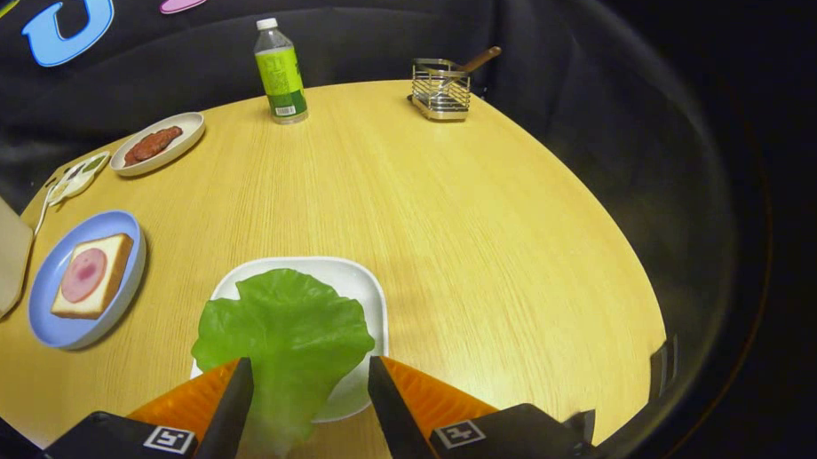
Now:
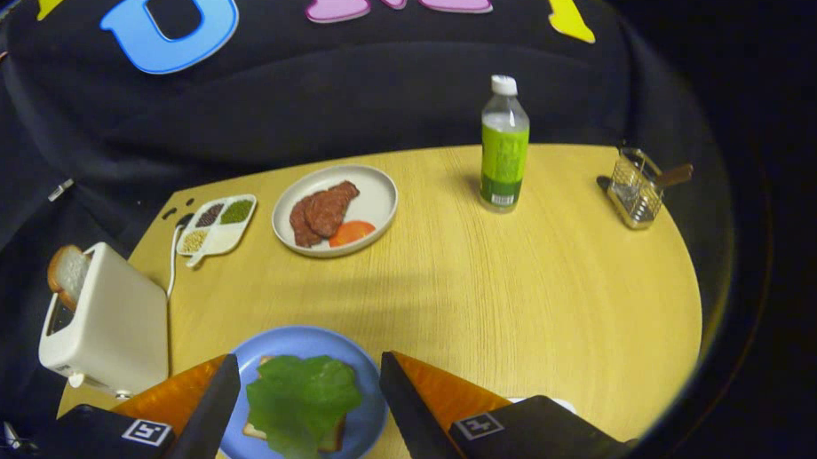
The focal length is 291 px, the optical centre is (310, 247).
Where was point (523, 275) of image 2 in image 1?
[293, 159]
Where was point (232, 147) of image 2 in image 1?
[100, 120]
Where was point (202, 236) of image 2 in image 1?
[65, 186]
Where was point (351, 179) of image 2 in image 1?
[178, 124]
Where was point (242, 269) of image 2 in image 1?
[86, 201]
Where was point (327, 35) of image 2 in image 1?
[176, 21]
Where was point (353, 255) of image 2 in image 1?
[160, 170]
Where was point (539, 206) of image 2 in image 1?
[330, 116]
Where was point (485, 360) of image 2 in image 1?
[240, 219]
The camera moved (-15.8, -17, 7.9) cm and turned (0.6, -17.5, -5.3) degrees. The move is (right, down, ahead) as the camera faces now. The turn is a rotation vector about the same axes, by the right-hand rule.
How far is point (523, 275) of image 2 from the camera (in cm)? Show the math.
Same point in image 1: (293, 159)
Lens distortion: too large to triangulate
Depth ≈ 28.9 cm
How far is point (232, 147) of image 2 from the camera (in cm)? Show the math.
Same point in image 1: (100, 120)
Lens distortion: too large to triangulate
Depth ≈ 65.8 cm
